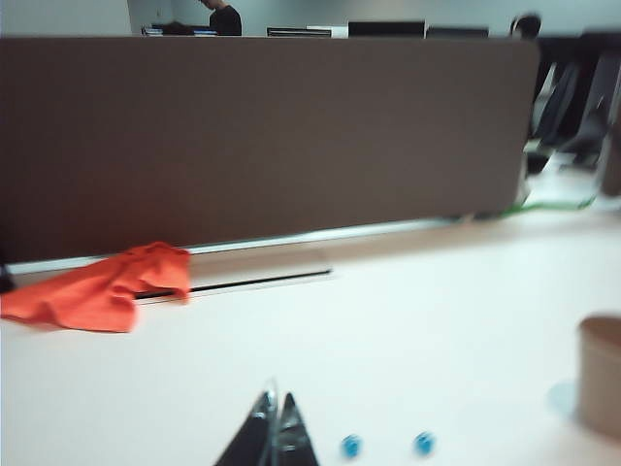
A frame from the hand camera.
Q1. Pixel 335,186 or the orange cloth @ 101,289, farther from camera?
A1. Pixel 335,186.

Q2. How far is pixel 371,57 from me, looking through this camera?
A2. 700 millimetres.

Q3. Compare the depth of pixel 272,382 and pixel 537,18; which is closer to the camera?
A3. Pixel 272,382.

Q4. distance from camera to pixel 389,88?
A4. 726 millimetres.

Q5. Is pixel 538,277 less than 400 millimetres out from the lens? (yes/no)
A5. No.

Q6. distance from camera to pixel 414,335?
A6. 528 millimetres.

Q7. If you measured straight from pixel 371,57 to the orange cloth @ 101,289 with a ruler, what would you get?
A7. 533 millimetres.

